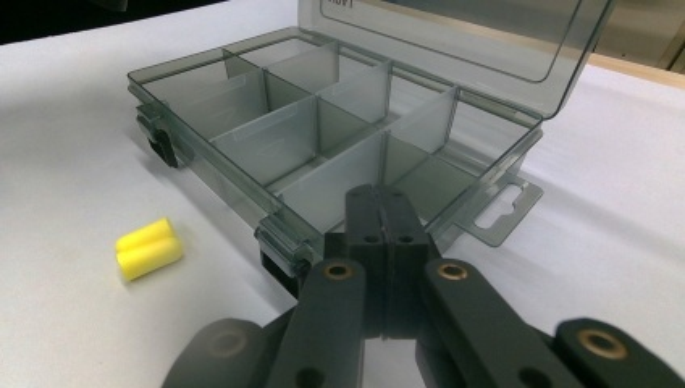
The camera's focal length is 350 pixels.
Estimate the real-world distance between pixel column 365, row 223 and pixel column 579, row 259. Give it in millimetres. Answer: 127 mm
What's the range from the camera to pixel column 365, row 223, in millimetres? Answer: 86 mm
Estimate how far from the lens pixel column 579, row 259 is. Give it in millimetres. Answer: 158 mm
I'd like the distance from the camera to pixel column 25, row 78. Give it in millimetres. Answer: 296 mm
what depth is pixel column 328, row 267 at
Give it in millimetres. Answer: 72 mm
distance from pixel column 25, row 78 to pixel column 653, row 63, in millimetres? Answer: 1523 mm
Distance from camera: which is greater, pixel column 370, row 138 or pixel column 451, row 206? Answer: pixel column 370, row 138
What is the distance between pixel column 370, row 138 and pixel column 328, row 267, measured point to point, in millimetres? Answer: 93 mm
